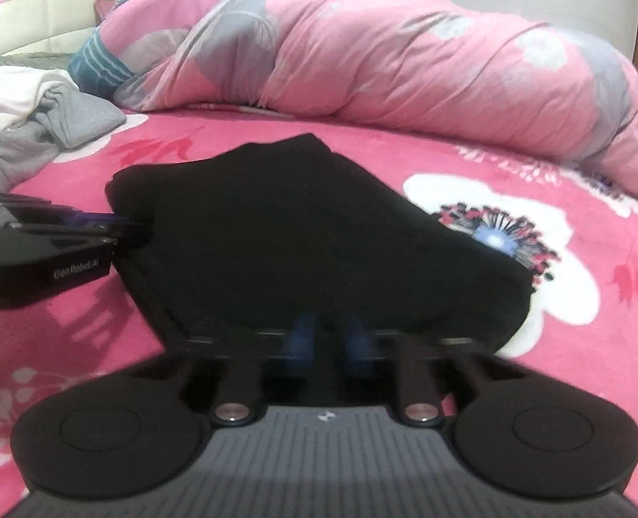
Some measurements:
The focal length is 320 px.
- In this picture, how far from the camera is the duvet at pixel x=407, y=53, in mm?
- Around 347 mm
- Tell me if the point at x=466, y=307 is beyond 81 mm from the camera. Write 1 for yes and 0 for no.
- 1
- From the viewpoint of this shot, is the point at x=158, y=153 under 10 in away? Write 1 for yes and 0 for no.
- 0
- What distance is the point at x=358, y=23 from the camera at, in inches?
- Around 13.0 in
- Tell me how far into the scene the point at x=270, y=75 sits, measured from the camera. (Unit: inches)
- Around 15.6 in
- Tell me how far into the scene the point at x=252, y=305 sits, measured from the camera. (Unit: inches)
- Around 6.5 in
